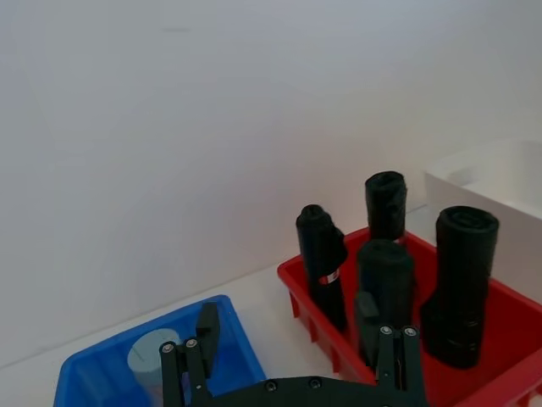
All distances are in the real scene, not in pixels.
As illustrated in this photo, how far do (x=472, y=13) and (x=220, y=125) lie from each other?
1.429ft

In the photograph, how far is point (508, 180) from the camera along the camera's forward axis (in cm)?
54.5

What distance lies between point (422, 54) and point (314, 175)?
24.9cm

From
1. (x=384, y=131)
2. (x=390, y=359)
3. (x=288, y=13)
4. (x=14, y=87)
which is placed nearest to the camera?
(x=390, y=359)

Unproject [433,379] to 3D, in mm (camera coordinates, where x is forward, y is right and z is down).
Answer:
(322, 157, 176)

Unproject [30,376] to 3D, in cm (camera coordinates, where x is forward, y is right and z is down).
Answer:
(40.3, -29.4, 21.7)

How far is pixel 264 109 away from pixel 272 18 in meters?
0.110

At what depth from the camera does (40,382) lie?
39.3 cm

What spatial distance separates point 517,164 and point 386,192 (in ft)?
1.081

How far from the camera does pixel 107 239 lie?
0.418 metres

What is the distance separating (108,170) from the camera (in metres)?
0.392

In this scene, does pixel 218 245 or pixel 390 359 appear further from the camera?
pixel 218 245

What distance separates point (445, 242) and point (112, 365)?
13.84 inches

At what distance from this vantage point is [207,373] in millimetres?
148

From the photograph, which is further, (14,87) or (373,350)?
(14,87)

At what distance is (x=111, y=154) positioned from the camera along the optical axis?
1.272ft

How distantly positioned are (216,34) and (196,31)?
0.024 metres

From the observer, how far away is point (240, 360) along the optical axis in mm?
353

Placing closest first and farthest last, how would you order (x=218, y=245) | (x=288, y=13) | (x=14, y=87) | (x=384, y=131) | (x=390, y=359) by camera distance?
(x=390, y=359) → (x=14, y=87) → (x=288, y=13) → (x=218, y=245) → (x=384, y=131)

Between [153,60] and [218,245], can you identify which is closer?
[153,60]

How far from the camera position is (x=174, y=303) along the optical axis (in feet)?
1.600

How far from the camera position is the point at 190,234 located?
461 millimetres

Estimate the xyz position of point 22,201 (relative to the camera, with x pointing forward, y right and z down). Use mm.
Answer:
(367, -277, 3)
